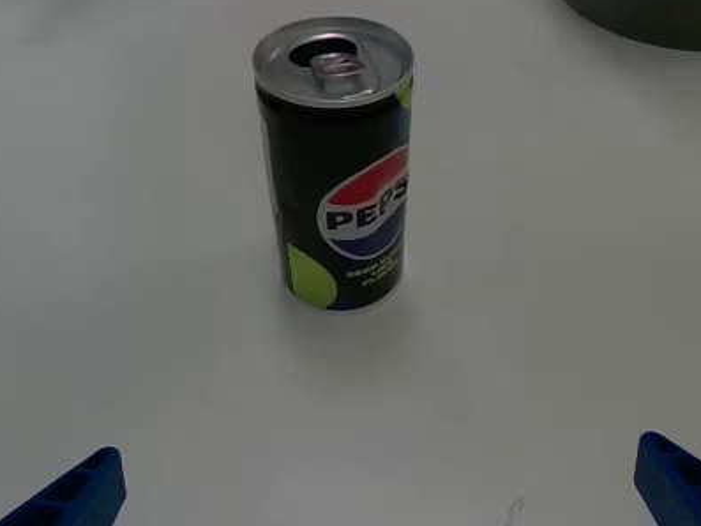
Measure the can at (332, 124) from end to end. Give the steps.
True size ~ 10.9 cm
Opposite edges: (332, 18), (332, 309)
Size in pixels = 309 - 18 = 291 px
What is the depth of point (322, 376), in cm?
25.6
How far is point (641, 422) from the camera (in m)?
0.248
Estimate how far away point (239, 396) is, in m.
0.249
